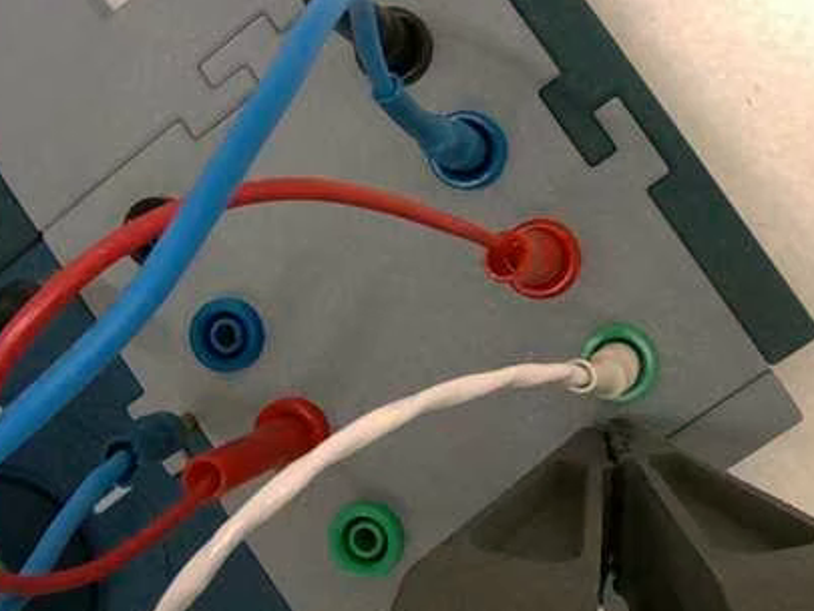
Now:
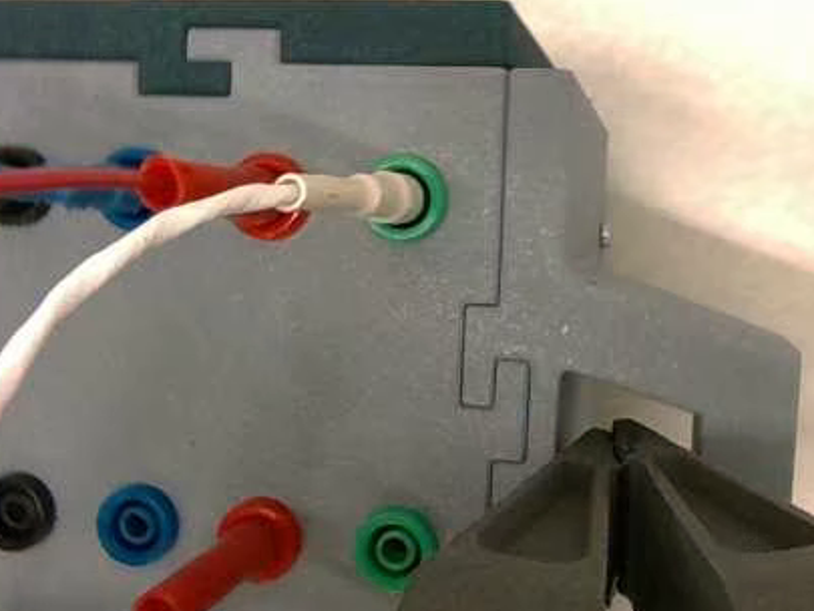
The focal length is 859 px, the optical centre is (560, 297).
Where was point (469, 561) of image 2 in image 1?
on the gripper
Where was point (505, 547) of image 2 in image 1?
on the gripper
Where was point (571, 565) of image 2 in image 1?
on the gripper
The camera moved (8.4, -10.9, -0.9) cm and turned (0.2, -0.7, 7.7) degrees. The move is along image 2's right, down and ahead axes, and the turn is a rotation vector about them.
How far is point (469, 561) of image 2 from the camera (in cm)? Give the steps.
In image 1: it moves with the camera, so can't triangulate
Depth by eye ~ 8.3 cm
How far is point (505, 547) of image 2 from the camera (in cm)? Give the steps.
In image 1: it moves with the camera, so can't triangulate
Depth by eye ~ 8.8 cm
